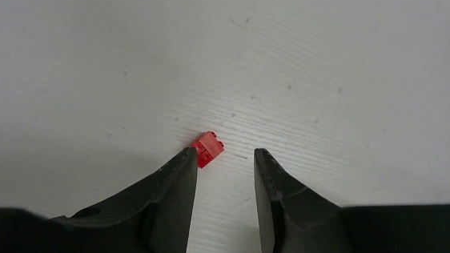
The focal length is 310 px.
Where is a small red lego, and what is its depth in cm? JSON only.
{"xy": [209, 147], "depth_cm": 20.0}
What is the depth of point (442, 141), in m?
0.28
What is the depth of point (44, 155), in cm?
18.3
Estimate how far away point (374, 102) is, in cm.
25.6
